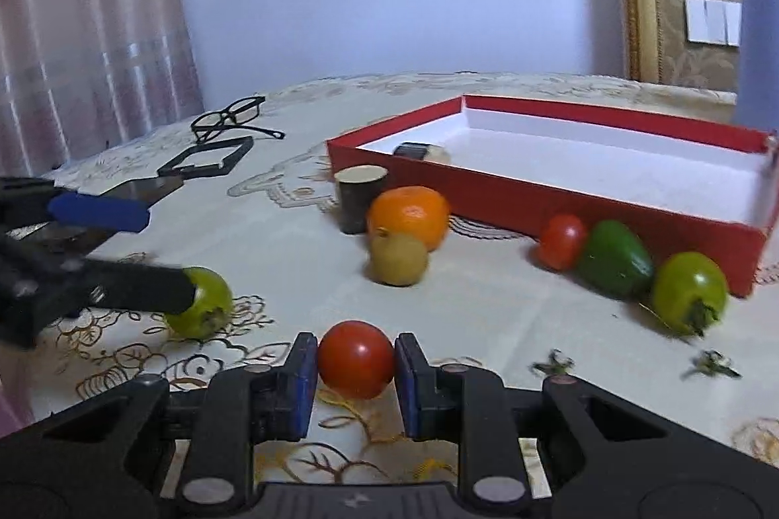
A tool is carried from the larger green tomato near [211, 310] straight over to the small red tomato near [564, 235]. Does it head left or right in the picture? Right
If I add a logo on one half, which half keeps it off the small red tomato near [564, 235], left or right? Left
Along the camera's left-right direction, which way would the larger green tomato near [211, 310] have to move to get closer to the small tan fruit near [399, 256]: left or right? Right
